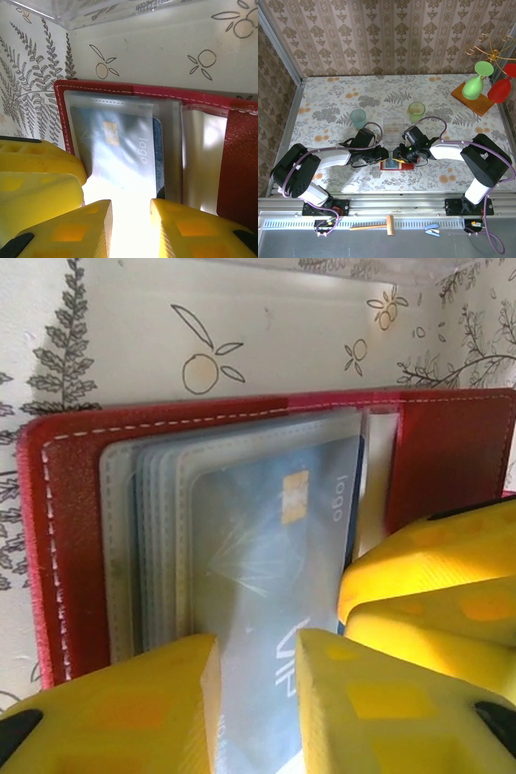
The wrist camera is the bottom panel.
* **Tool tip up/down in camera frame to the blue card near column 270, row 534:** Up
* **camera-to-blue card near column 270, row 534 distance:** 0.10 m
